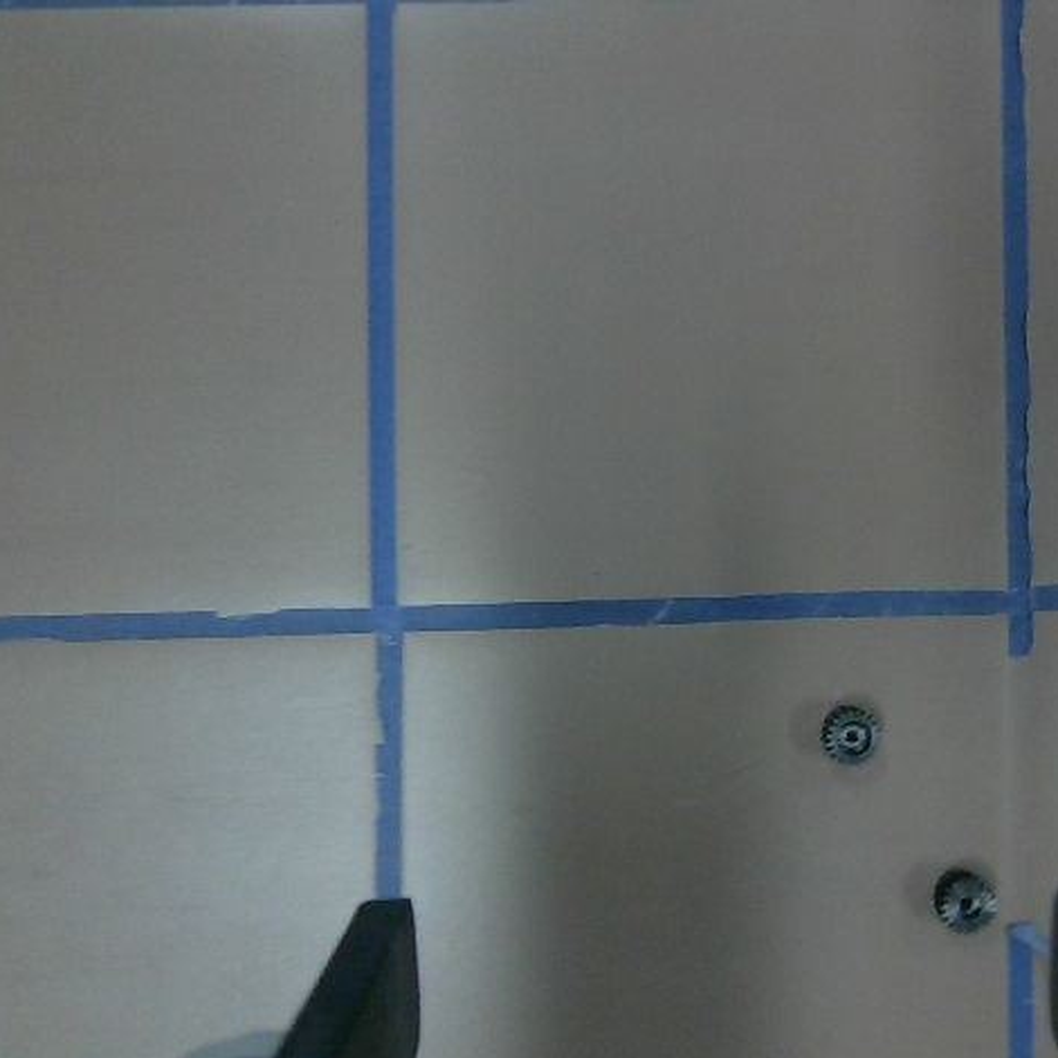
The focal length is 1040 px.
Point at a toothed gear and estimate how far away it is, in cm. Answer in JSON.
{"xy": [852, 731], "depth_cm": 39.6}
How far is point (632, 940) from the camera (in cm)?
39.7
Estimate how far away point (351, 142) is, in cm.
39.8
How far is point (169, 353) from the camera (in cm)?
39.4
